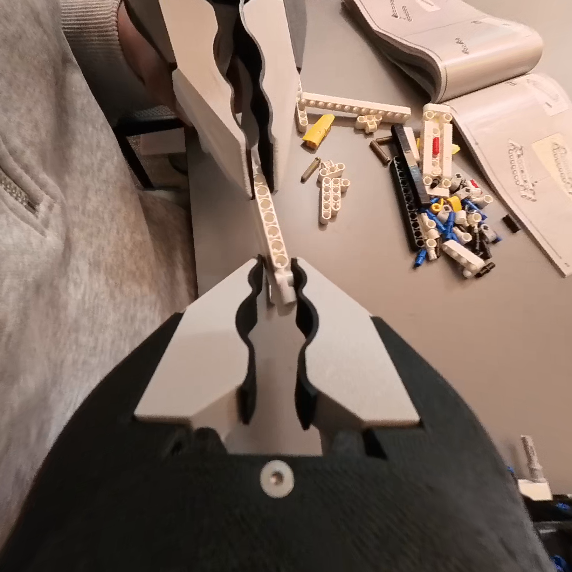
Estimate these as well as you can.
Can you tell how far pixel column 373, row 92 is from the camera in cm? -> Roughly 28.0 centimeters
distance camera the beam at column 269, row 220
Use cm. -> Roughly 13.9 centimeters
Is the small white connector at column 285, row 286 located more distant from the camera compared to the open instruction booklet at column 452, row 46? (yes/no) -> No
whats closer to the camera pixel column 491, row 136 or pixel column 471, row 398 -> Pixel column 471, row 398
So how far away from us is pixel column 525, row 121 in this picture in cm? -> Roughly 26.9 centimeters
does pixel column 558, row 249 exceed 14 centimeters in distance from the camera
(yes/no) -> Yes
the depth at pixel column 457, row 246 in cm? -> Roughly 22.1 centimeters
